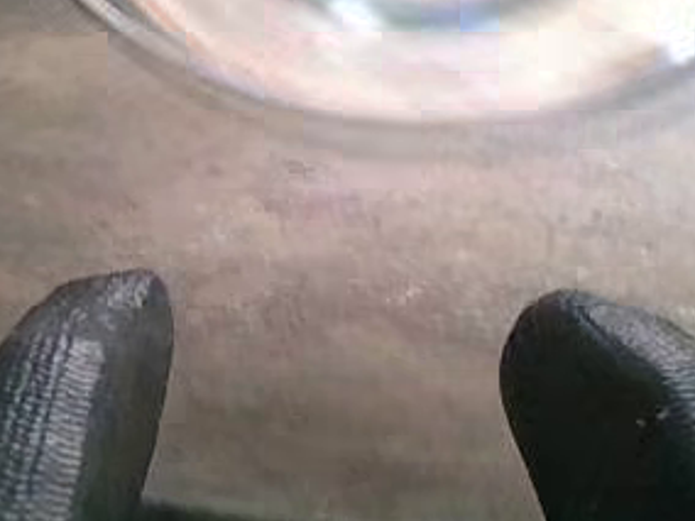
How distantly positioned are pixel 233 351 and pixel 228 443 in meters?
0.03

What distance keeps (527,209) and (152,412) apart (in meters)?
0.17

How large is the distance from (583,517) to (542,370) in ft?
0.05

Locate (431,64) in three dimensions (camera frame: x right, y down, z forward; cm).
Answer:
(1.5, -3.6, 18.1)

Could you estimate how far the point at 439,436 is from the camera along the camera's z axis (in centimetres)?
16.7

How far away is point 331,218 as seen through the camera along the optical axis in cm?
23.8

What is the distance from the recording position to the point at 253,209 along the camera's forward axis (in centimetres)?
24.0

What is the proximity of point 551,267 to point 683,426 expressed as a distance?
151 millimetres

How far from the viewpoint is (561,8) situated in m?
0.19

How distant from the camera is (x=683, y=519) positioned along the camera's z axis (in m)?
0.07

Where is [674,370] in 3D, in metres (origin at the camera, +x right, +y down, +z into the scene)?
(0.025, 0.008, 0.078)

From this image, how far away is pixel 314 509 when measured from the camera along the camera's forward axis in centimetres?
15.0

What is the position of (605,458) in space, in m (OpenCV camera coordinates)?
(0.020, 0.015, 0.080)

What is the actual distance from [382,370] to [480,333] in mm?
24

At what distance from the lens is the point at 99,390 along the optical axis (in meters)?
0.07

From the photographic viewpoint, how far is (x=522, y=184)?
0.863ft

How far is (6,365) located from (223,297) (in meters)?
0.13

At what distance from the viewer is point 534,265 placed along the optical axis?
0.22m
